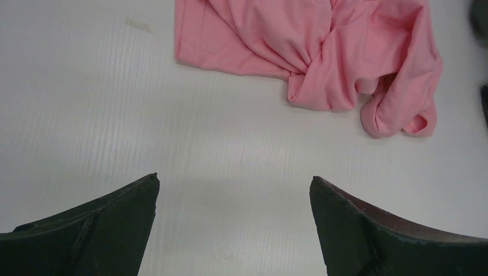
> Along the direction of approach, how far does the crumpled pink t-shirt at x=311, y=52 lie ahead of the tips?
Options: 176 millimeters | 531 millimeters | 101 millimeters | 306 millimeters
176 millimeters
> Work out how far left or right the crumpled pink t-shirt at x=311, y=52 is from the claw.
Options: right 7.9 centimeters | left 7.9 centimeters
right 7.9 centimeters
